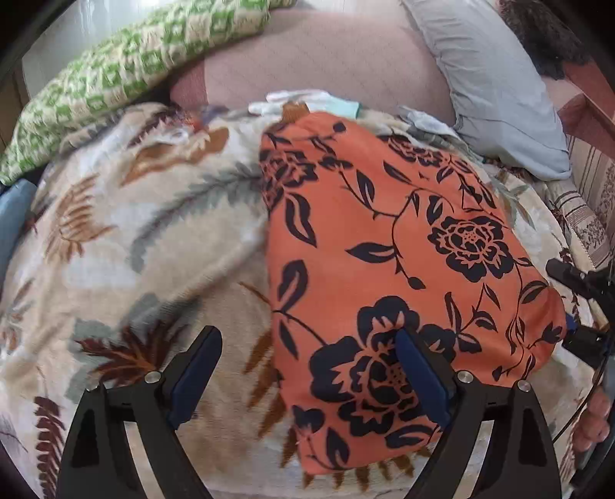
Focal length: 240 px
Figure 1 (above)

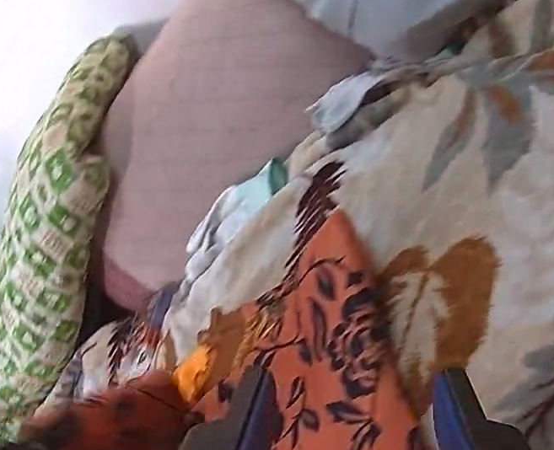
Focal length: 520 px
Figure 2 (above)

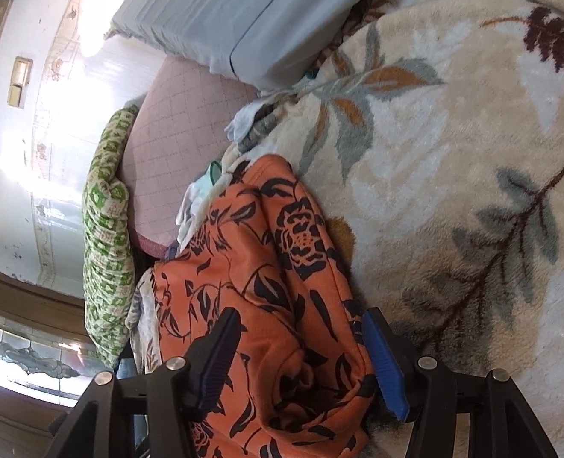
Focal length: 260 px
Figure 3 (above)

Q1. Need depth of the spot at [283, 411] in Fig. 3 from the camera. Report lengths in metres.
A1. 0.107 m.

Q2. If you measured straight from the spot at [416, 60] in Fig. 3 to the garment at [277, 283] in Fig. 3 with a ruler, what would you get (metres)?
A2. 0.202 m.

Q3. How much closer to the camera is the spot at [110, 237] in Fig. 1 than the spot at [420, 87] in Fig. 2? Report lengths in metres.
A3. 0.214 m.

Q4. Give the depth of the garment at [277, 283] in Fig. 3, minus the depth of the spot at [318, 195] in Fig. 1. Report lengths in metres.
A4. 0.030 m.

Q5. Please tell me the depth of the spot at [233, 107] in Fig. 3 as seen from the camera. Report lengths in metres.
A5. 0.370 m.

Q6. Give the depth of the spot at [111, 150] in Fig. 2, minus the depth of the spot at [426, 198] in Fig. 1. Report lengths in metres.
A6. 0.457 m.

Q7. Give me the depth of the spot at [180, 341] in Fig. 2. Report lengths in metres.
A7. 0.528 m.

